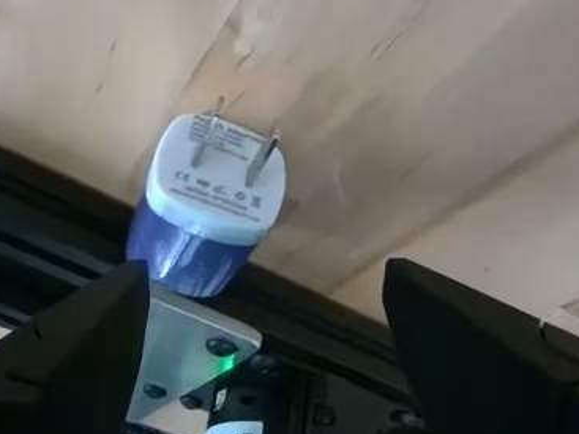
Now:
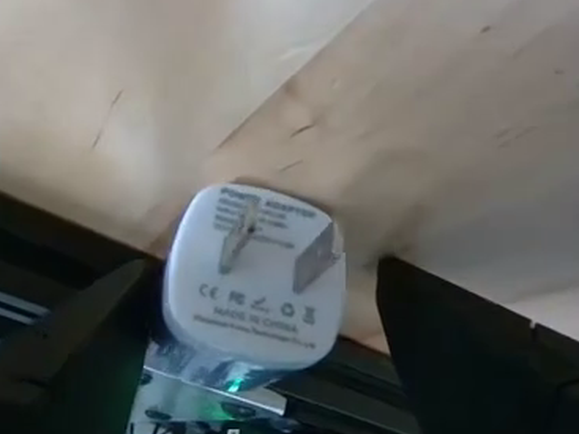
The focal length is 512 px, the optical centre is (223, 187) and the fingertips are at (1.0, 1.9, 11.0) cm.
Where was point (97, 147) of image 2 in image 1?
[97, 98]
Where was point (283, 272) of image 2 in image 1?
[238, 173]
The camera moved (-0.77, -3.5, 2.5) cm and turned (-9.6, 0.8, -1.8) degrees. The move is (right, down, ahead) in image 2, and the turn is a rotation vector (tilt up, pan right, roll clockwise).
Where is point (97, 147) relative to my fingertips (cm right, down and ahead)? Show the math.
In image 1: (97, 98)
Lens distortion: small
With the camera's turn undone = (97, 98) rotated by (9.6, -0.8, 1.8) degrees = (88, 1)
Parallax in y = 1 − 147 = -146 px
Pixels from centre = 1 − 187 = -186 px
Depth = (focal length × move down − pixels from centre × move ahead) / parallax = (512 × (-3.5) − (-186) × 2.5) / (-146) = (-1792 − (-465)) / (-146) = -1327 / (-146) = 9.1 cm
Right of the camera = (x − centre x) × depth / focal length = (97 − 223) × 9.1 / 512 = -2.2 cm
Down from the camera = (y − centre y) × depth / focal length = (147 − 187) × 9.1 / 512 = -0.7 cm
Offset = (right, down, depth) − fingertips = (-2.2, -0.7, 9.1) − (1.0, 1.9, 11.0) = (-3.2, -2.6, -1.9) cm
Is that point where the fingertips would close? no
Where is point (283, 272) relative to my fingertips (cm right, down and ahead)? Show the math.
In image 1: (238, 173)
Lens distortion: small
With the camera's turn undone = (238, 173) rotated by (9.6, -0.8, 1.8) degrees = (233, 86)
Parallax in y = 86 − 272 = -186 px
Pixels from centre = 86 − 187 = -101 px
Depth = (focal length × move down − pixels from centre × move ahead) / parallax = (512 × (-3.5) − (-101) × 2.5) / (-186) = (-1792 − (-252.5)) / (-186) = -1539.5 / (-186) = 8.3 cm
Right of the camera = (x − centre x) × depth / focal length = (283 − 223) × 8.3 / 512 = 1.0 cm
Down from the camera = (y − centre y) × depth / focal length = (272 − 187) × 8.3 / 512 = 1.4 cm
Offset = (right, down, depth) − fingertips = (1.0, 1.4, 8.3) − (1.0, 1.9, 11.0) = (0.0, -0.5, -2.7) cm
Is that point where the fingertips would close? maybe
